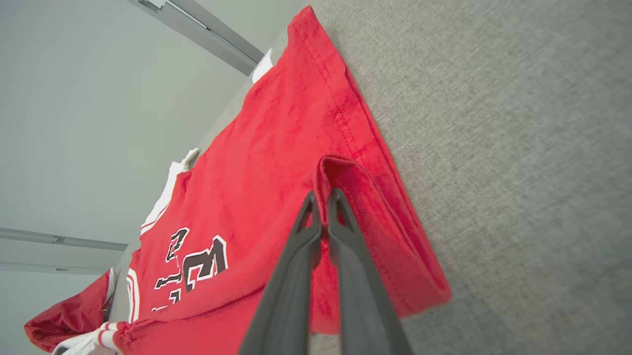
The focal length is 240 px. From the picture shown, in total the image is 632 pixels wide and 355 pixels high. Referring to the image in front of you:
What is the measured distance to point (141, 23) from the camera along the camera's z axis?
0.458m

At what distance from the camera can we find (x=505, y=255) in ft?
0.271

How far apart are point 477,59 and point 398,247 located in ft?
0.295

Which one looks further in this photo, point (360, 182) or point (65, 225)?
point (65, 225)

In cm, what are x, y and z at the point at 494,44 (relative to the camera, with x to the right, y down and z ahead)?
(7.7, -5.8, 10.4)

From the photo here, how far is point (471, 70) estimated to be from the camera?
108 mm

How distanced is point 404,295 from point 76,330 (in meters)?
0.569

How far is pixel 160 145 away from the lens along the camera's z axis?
2.229 ft

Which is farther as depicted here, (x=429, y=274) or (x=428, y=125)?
(x=428, y=125)

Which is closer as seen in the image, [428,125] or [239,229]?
[428,125]

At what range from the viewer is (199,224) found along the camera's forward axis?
0.739 ft

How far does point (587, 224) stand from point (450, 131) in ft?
0.179

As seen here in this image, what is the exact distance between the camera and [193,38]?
50.5 centimetres

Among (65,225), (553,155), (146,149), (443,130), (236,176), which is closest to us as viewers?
(553,155)

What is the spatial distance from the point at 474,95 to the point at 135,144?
788 mm

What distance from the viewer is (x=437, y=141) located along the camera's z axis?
0.356ft

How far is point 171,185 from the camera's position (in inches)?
14.37

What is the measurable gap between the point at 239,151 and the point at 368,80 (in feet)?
0.412

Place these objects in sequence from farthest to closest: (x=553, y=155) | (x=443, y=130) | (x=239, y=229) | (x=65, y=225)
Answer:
1. (x=65, y=225)
2. (x=239, y=229)
3. (x=443, y=130)
4. (x=553, y=155)

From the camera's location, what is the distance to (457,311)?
3.43 inches

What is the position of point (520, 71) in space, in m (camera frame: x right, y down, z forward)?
(0.080, -0.042, 0.095)

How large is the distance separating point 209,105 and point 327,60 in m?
0.551

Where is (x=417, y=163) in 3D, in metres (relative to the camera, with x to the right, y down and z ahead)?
(0.045, -0.005, 0.111)
